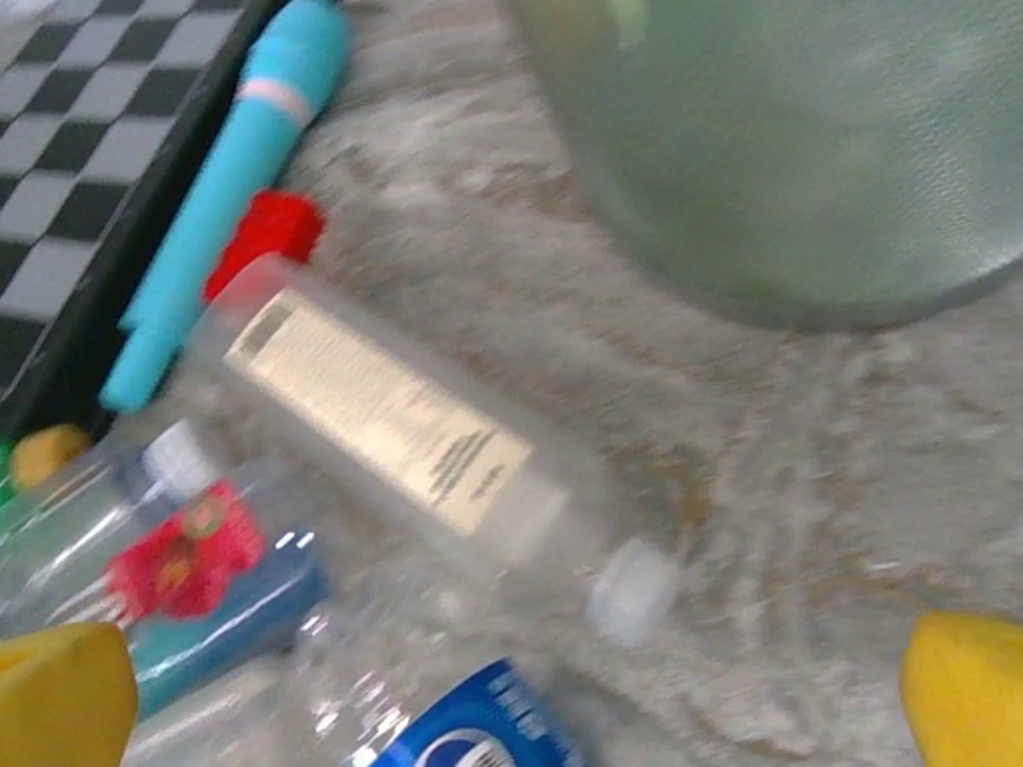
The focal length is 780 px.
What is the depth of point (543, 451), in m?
0.240
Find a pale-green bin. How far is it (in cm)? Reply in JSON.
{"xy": [829, 141], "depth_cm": 19.4}
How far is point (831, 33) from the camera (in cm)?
16.1
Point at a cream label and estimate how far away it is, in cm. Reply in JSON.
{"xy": [399, 421], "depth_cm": 25.8}
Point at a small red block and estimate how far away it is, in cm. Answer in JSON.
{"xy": [275, 231], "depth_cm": 36.9}
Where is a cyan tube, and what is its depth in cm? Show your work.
Location: (239, 181)
Edge pixels: (99, 394), (333, 3)
Size in the image = √((333 - 99)² + (394 - 3)²) = 456 px
Real size ≈ 23.7 cm
Distance from the camera = focal length · real size / size in the image = 780 · 23.7 / 456 = 40.5 cm
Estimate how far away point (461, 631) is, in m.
0.278
